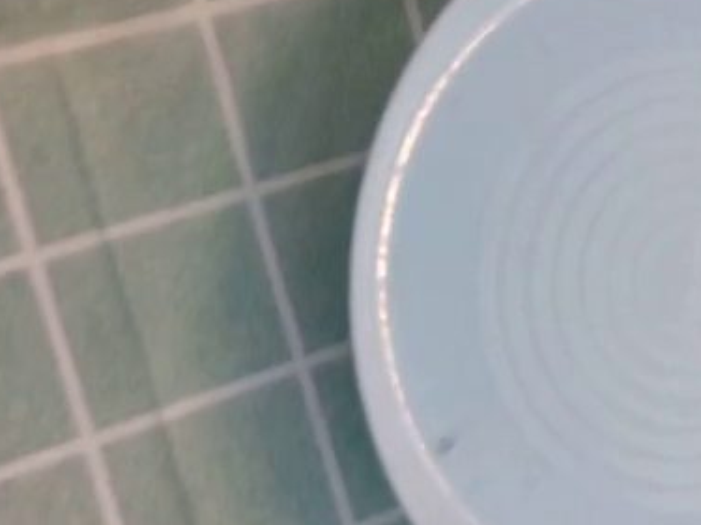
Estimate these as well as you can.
[request] Camera-to-point (243,42) range?
[reply] 10.5 inches
[request] Work out how far point (457,413) is from the camera's viewpoint.
[reply] 10.8 inches
[request] Could you estimate how far point (105,124) is from the camera?
[reply] 10.2 inches
[request] How far does the camera sit from point (264,469)?
[reply] 10.4 inches
[request] What's the straight distance from point (666,286) over to point (264,469)?
[reply] 4.4 inches
[request] Say the depth of point (681,68).
[reply] 11.5 inches
[request] How far is point (666,286) from where the picture was taken?
[reply] 11.4 inches
